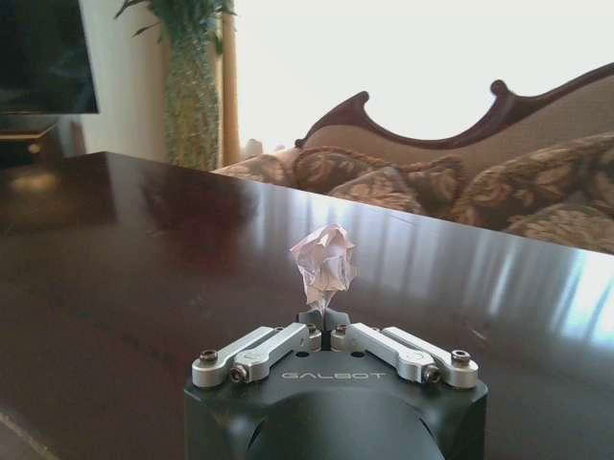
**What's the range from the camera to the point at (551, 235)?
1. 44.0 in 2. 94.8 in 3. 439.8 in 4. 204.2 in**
1

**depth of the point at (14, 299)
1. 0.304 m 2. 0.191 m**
1

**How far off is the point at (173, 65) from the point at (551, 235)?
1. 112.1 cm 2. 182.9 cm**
2

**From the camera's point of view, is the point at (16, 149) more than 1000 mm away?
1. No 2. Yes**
2

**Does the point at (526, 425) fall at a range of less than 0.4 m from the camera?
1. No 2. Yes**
2

